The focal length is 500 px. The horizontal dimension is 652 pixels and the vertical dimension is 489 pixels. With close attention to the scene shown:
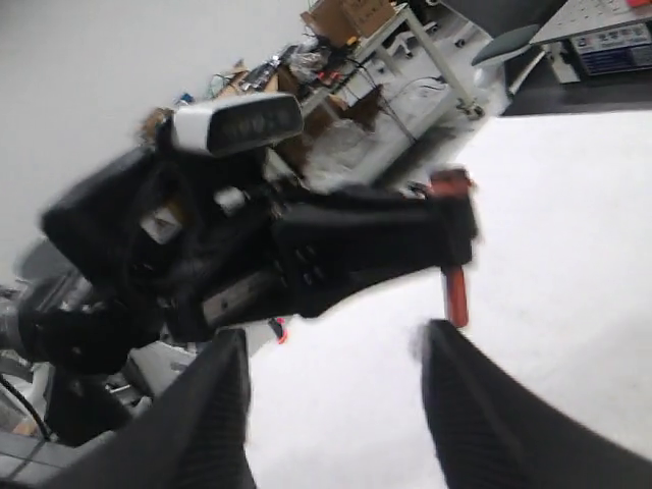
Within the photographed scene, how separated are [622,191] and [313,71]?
1.869 m

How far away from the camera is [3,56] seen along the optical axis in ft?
10.113

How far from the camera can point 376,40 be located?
214.7cm

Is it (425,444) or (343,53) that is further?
(343,53)

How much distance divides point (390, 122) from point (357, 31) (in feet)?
1.670

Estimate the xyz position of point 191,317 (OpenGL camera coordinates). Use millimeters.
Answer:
(-69, -47, -249)

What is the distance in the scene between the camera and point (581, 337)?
459mm

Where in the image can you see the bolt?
[456,295]

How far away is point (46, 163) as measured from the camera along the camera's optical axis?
323.2 cm

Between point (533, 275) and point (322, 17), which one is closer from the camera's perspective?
point (533, 275)

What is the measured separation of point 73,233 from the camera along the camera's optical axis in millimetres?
253

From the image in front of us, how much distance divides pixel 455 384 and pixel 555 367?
408 millimetres

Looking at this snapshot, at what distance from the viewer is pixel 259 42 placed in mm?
3347

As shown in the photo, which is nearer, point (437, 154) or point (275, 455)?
point (275, 455)

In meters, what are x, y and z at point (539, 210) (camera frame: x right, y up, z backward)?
(0.265, 0.016, -0.637)

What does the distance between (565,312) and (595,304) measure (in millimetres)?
28

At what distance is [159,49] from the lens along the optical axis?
325.7 centimetres

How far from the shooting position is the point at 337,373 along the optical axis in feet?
2.154
